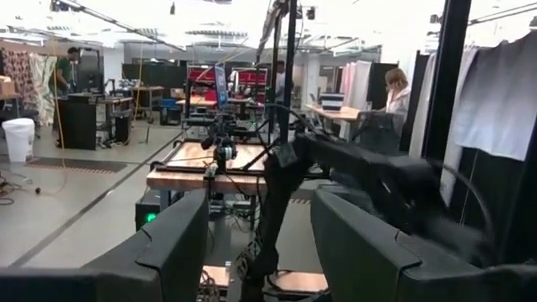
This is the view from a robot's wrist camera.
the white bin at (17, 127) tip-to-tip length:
66.0cm.
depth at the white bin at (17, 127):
482.6cm.
